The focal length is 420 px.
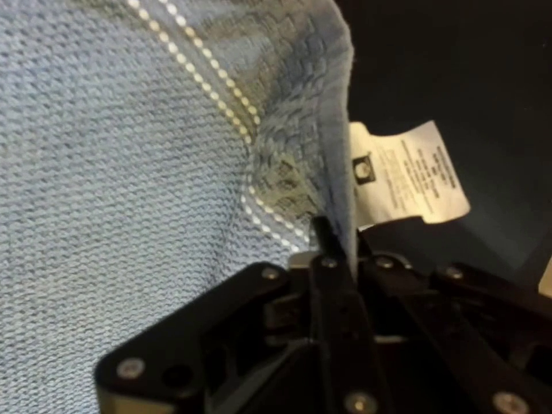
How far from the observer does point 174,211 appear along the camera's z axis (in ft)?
0.686

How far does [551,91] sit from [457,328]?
297 millimetres

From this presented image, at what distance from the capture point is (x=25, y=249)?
0.587 ft

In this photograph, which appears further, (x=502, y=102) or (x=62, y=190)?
(x=502, y=102)

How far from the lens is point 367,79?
0.227 metres

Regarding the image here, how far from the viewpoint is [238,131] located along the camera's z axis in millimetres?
202

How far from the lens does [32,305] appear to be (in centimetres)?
19.6

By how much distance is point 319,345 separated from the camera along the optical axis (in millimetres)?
87

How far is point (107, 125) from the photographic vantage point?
17.1cm

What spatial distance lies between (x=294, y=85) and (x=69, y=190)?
10.6 cm

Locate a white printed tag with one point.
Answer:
(406, 177)

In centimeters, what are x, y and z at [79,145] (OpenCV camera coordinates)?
(-8.0, -2.5, 16.9)

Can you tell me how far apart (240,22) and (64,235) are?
4.73 inches

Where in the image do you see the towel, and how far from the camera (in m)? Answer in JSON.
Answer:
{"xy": [34, 190], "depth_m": 0.168}

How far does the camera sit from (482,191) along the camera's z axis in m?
0.340

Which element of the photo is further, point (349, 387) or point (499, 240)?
point (499, 240)

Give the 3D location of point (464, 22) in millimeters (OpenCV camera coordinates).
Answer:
(106, -105, 243)

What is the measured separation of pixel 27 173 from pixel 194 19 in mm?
90

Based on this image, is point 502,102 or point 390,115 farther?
point 502,102
